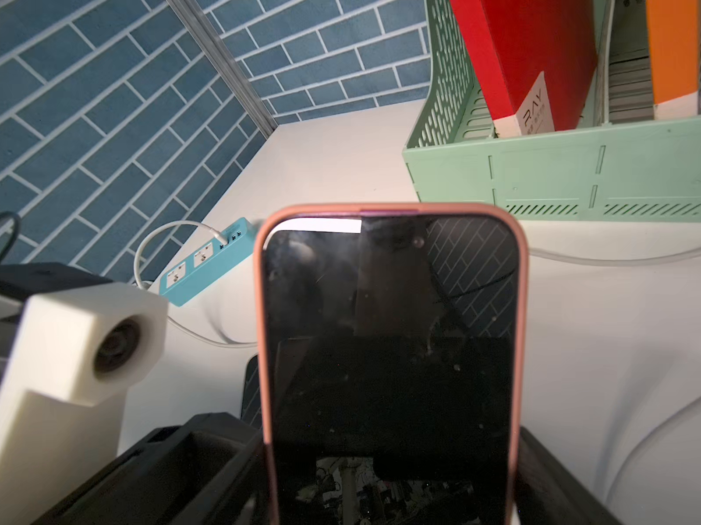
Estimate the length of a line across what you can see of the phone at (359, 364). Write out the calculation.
True size ≈ 7.3 cm
Endpoints: (259, 364), (522, 364)
Size in the image = 522 − 259 = 263 px
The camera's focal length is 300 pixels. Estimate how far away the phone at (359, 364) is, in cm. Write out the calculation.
Depth = focal length × true size / size in the image = 300 × 7.3 / 263 = 8.3 cm
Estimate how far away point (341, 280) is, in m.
0.079
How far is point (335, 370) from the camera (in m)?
0.082
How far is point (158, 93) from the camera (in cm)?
55.2
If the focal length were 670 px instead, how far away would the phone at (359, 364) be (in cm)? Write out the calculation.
Depth = focal length × true size / size in the image = 670 × 7.3 / 263 = 18.6 cm
